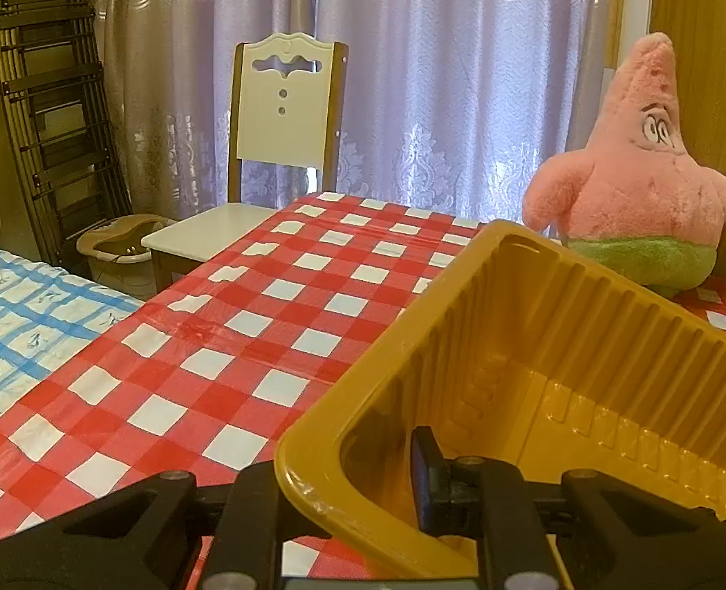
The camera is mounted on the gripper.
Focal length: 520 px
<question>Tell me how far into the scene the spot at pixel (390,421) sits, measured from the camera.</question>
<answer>about 14.4 cm</answer>
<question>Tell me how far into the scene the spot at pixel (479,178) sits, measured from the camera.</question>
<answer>about 138.5 cm</answer>
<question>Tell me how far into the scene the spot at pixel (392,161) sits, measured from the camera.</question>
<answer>about 143.7 cm</answer>
